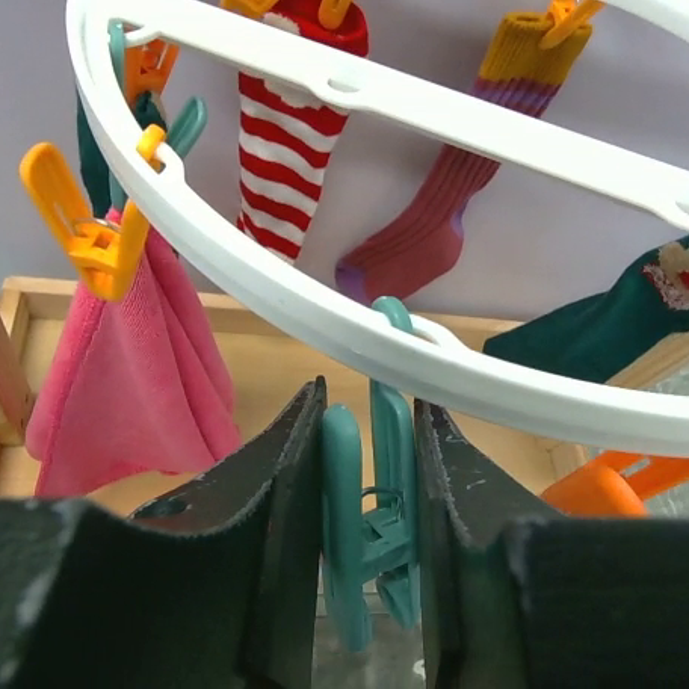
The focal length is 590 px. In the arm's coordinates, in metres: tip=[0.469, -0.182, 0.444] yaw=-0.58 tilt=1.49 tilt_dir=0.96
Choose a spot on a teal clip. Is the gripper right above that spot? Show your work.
Teal clip: at (369, 544)
Going straight down, the gripper lands at: (376, 400)
Error right in the picture ≈ 0.000 m
Error up in the picture ≈ -0.036 m
Picture right, in the arm's axes = (cos(yaw), sin(yaw)) = (cos(-0.58), sin(-0.58)) = (0.836, -0.548)
Picture up, in the arm's axes = (-sin(yaw), cos(yaw)) = (0.548, 0.836)
Move = error right · picture right + error up · picture up = 0.000 · (0.836, -0.548) + (-0.036) · (0.548, 0.836) = (-0.020, -0.030) m
New position = tip + move = (0.469, -0.182) + (-0.020, -0.030) = (0.449, -0.212) m
Length of the move = √((-0.020)² + (-0.030)²) = 0.036 m
Lined up (within 0.02 m)? 0.036 ≥ 0.02, so no
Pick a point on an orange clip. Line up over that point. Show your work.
Orange clip: at (621, 496)
Going straight down, the gripper lands at: (376, 400)
Error right in the picture ≈ 0.053 m
Error up in the picture ≈ -0.025 m
Picture right, in the arm's axes = (cos(yaw), sin(yaw)) = (cos(-0.58), sin(-0.58)) = (0.836, -0.548)
Picture up, in the arm's axes = (-sin(yaw), cos(yaw)) = (0.548, 0.836)
Move = error right · picture right + error up · picture up = 0.053 · (0.836, -0.548) + (-0.025) · (0.548, 0.836) = (0.031, -0.050) m
New position = tip + move = (0.469, -0.182) + (0.031, -0.050) = (0.500, -0.232) m
Length of the move = √(0.031² + (-0.050)²) = 0.059 m
Lined up before the move (within 0.02 m)? 0.059 ≥ 0.02, so no
